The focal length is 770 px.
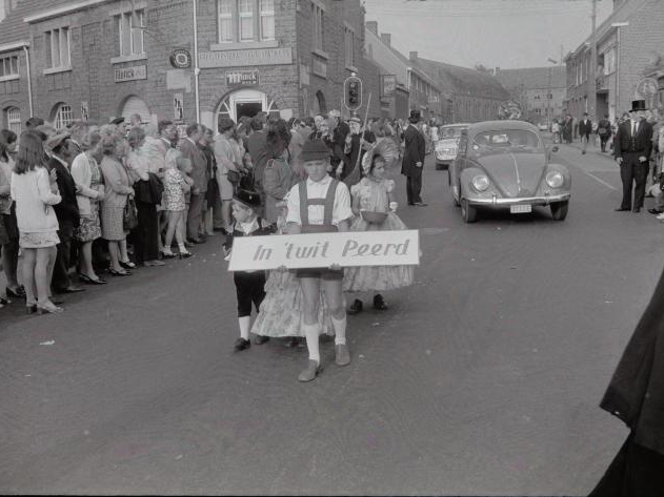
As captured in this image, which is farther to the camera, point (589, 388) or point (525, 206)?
point (525, 206)

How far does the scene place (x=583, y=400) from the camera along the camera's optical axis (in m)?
4.95

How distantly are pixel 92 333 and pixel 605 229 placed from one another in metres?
8.71

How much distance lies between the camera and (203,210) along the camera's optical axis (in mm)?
13678

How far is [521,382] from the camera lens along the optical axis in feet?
17.5

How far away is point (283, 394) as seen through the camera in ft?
17.2

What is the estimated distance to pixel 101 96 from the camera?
30.5 metres

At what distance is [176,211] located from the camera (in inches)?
456

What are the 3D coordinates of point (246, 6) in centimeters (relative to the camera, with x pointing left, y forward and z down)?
(292, 2620, -828)

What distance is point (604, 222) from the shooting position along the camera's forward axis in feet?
44.4

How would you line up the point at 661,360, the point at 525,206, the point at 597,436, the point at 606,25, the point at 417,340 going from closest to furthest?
the point at 661,360 < the point at 597,436 < the point at 417,340 < the point at 525,206 < the point at 606,25

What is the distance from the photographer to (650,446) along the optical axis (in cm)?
290

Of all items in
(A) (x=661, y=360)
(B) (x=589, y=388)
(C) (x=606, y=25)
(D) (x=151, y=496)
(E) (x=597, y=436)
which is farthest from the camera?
(C) (x=606, y=25)

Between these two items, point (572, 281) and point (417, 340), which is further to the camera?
point (572, 281)

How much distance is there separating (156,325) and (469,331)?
3040mm

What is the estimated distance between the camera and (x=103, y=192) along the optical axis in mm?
9896

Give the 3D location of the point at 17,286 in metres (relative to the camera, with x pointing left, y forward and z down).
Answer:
(3.83, 9.32, 0.46)

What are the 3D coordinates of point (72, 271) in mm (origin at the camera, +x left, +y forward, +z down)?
(3566, 10505, 318)

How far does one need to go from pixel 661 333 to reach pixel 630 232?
9.99 m

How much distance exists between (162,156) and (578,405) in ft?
26.8

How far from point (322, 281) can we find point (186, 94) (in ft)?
73.2

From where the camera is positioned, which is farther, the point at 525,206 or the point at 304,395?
the point at 525,206

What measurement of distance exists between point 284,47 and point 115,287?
17.8m
